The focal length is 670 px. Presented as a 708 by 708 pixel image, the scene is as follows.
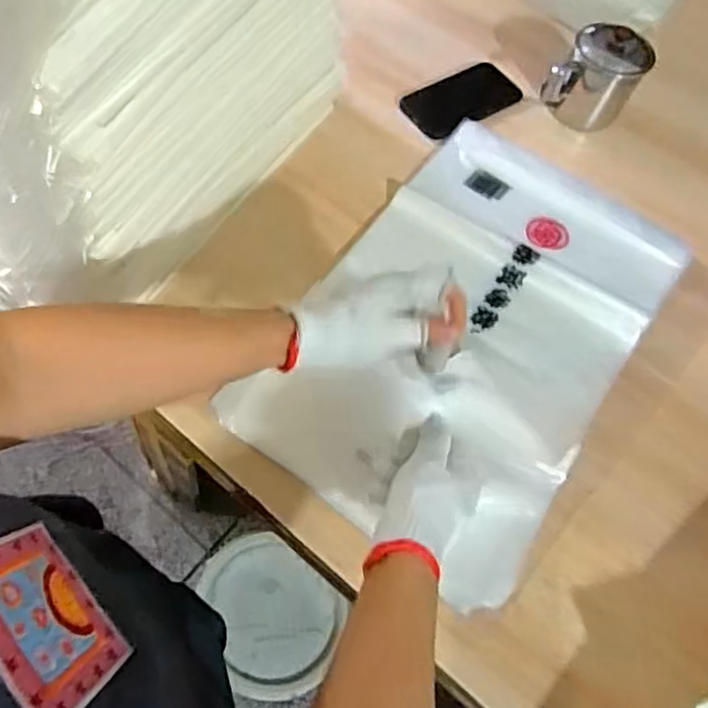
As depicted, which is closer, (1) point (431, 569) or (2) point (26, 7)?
(2) point (26, 7)

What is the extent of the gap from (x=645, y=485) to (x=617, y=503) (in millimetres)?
33

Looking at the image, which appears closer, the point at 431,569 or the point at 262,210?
the point at 431,569

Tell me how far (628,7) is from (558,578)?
732mm

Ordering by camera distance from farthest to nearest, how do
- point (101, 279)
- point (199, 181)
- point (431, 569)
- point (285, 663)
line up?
point (285, 663) > point (199, 181) > point (101, 279) > point (431, 569)

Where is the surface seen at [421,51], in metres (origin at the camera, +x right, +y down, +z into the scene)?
(0.085, -0.398, 0.872)

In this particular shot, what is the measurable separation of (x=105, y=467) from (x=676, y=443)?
1.123 meters

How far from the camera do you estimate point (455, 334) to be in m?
0.509

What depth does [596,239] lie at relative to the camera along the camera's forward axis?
0.750m

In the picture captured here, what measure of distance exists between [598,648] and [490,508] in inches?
5.27

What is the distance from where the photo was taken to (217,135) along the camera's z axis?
1.855ft

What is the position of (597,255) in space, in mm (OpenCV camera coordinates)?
(251, -106, 739)

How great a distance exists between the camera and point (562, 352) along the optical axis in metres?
0.694

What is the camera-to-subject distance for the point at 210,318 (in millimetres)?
451

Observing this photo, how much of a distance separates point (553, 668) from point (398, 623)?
0.681 feet

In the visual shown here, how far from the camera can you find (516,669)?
55.9cm

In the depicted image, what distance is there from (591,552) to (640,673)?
93 mm

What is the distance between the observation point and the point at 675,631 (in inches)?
23.49

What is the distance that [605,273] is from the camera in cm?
72.6

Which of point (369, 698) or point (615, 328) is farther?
point (615, 328)

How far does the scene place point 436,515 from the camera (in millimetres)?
486

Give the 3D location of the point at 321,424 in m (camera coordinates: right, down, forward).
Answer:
(-0.040, 0.076, 0.746)

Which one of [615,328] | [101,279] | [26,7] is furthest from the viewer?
[615,328]
